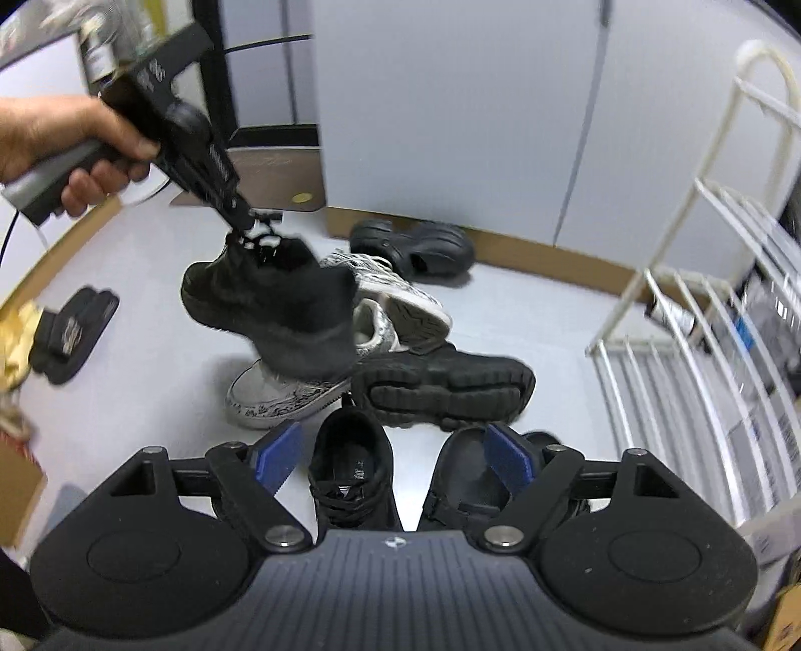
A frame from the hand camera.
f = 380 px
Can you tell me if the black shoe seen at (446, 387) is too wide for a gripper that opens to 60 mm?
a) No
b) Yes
b
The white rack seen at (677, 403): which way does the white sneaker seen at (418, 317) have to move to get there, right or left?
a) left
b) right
b
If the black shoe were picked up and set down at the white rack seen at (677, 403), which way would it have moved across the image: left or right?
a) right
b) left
a
